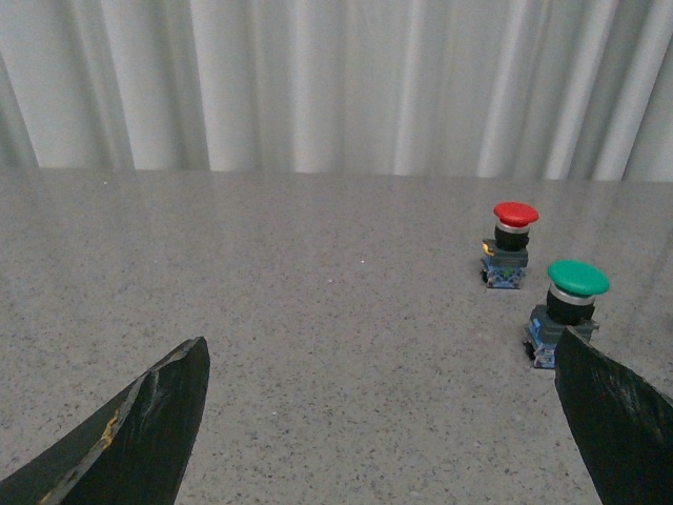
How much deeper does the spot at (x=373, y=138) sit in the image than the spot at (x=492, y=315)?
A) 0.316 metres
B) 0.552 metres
A) 0.316 metres
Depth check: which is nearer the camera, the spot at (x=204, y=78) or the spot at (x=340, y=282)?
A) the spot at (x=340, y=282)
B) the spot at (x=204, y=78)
A) the spot at (x=340, y=282)
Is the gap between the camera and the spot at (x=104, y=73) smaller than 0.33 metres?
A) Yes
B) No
B) No
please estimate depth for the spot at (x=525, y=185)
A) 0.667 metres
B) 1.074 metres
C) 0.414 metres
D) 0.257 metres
A) 0.667 metres
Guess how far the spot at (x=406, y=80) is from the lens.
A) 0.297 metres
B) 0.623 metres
B) 0.623 metres
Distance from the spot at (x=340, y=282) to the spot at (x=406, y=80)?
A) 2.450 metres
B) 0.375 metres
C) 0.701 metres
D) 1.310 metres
B) 0.375 metres
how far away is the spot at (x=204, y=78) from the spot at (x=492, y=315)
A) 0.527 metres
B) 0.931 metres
A) 0.527 metres
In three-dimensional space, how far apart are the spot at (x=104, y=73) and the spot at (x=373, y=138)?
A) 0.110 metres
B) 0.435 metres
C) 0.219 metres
B) 0.435 metres
